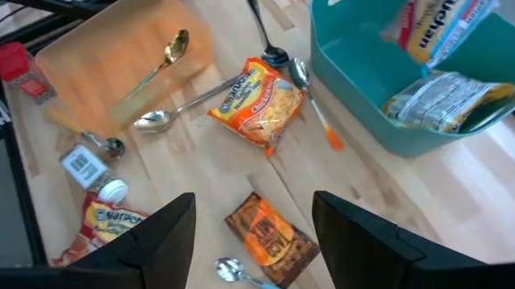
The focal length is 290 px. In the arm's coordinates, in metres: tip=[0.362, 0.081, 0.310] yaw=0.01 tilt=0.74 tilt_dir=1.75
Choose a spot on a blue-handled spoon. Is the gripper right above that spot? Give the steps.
Blue-handled spoon: at (256, 278)
Going straight down, the gripper lands at: (277, 253)
Offset right in the picture ≈ -0.029 m
Offset up in the picture ≈ -0.032 m
Picture right, in the arm's axes = (cos(yaw), sin(yaw)) = (cos(0.01), sin(0.01)) = (1.000, 0.010)
Picture up, in the arm's axes = (-sin(yaw), cos(yaw)) = (-0.010, 1.000)
Move = offset right × picture right + offset up × picture up = -0.029 × (1.000, 0.010) + (-0.032) × (-0.010, 1.000) = (-0.029, -0.032) m
New position = tip + move = (0.362, 0.081) + (-0.029, -0.032) = (0.333, 0.049) m
Length of the move = √((-0.029)² + (-0.032)²) = 0.043 m
Lined up (within 0.02 m)? 0.043 ≥ 0.02, so no
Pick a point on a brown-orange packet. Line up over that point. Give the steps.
Brown-orange packet: at (271, 233)
Going straight down, the gripper lands at: (277, 253)
Offset right in the picture ≈ -0.007 m
Offset up in the picture ≈ 0.025 m
Picture right, in the arm's axes = (cos(yaw), sin(yaw)) = (cos(0.01), sin(0.01)) = (1.000, 0.010)
Picture up, in the arm's axes = (-sin(yaw), cos(yaw)) = (-0.010, 1.000)
Move = offset right × picture right + offset up × picture up = -0.007 × (1.000, 0.010) + 0.025 × (-0.010, 1.000) = (-0.007, 0.025) m
New position = tip + move = (0.362, 0.081) + (-0.007, 0.025) = (0.355, 0.106) m
Length of the move = √((-0.007)² + 0.025²) = 0.026 m
Already lined up (within 0.02 m)? 0.026 ≥ 0.02, so no
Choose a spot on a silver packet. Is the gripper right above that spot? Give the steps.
Silver packet: at (445, 97)
Going straight down, the gripper lands at: (277, 253)
Offset right in the picture ≈ 0.231 m
Offset up in the picture ≈ 0.190 m
Picture right, in the arm's axes = (cos(yaw), sin(yaw)) = (cos(0.01), sin(0.01)) = (1.000, 0.010)
Picture up, in the arm's axes = (-sin(yaw), cos(yaw)) = (-0.010, 1.000)
Move = offset right × picture right + offset up × picture up = 0.231 × (1.000, 0.010) + 0.190 × (-0.010, 1.000) = (0.229, 0.192) m
New position = tip + move = (0.362, 0.081) + (0.229, 0.192) = (0.591, 0.273) m
Length of the move = √(0.229² + 0.192²) = 0.299 m
Lined up (within 0.02 m)? 0.299 ≥ 0.02, so no
